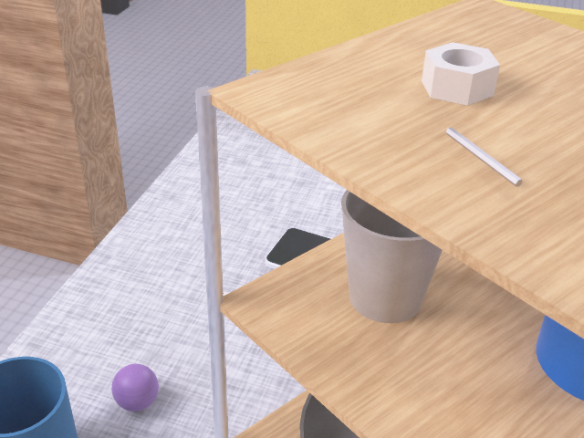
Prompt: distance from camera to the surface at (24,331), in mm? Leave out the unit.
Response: 771

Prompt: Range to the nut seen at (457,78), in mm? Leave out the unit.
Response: 440

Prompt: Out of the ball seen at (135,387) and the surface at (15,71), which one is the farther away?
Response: surface at (15,71)

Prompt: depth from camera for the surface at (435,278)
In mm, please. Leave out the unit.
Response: 585

